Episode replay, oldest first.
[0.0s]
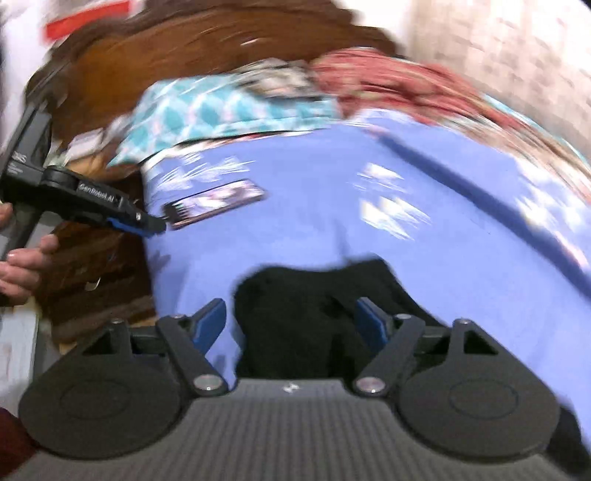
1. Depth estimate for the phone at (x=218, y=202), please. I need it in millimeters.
434 mm
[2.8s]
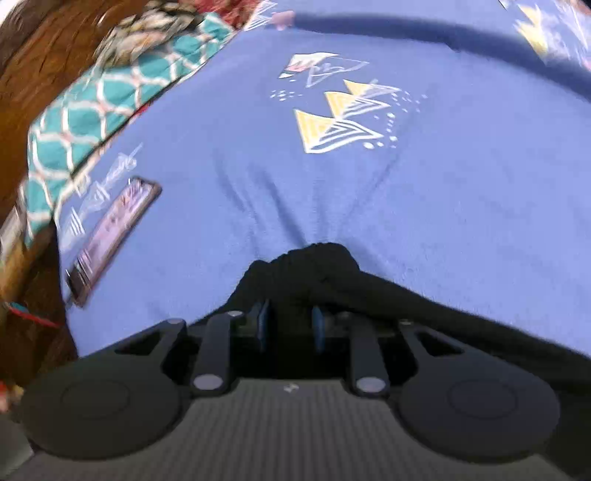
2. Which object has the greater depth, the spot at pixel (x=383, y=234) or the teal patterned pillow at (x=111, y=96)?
the teal patterned pillow at (x=111, y=96)
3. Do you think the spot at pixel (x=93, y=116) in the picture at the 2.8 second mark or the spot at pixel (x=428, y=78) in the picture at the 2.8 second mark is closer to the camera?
the spot at pixel (x=428, y=78) in the picture at the 2.8 second mark
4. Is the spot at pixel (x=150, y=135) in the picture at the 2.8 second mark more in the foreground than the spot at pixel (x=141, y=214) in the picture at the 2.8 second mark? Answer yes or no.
no
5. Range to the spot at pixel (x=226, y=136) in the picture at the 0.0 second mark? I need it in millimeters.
683 mm
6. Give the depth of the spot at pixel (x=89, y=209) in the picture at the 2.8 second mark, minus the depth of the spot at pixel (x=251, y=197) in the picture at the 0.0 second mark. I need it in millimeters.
-132 mm
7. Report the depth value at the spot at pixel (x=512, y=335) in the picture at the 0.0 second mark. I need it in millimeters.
249 mm
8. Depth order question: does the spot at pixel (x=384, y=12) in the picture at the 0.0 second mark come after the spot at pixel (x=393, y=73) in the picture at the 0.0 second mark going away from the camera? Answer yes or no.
yes
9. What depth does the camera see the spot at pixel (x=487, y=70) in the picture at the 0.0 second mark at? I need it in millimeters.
911 mm
